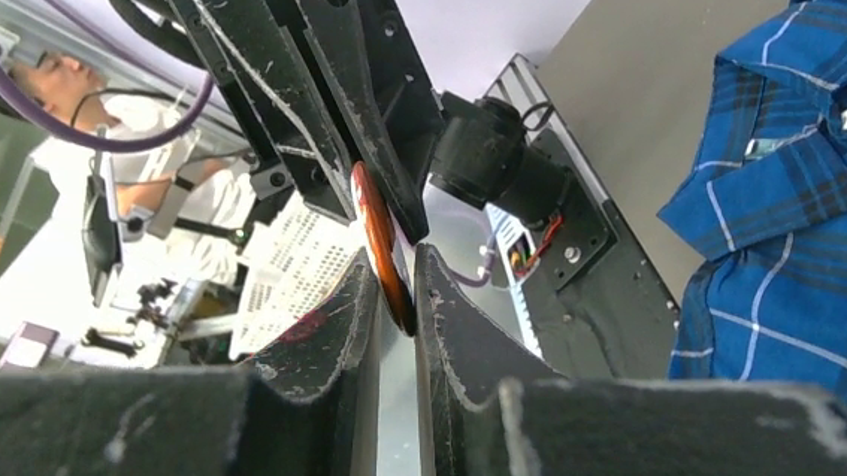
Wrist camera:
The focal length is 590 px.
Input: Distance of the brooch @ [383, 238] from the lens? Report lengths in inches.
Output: 5.2 inches.
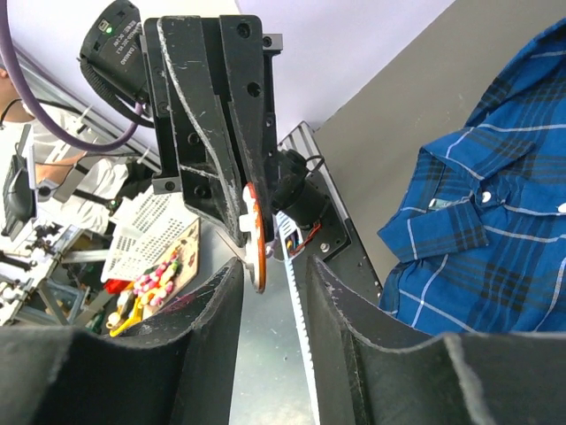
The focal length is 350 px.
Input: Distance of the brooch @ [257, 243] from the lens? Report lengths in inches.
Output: 5.2 inches.
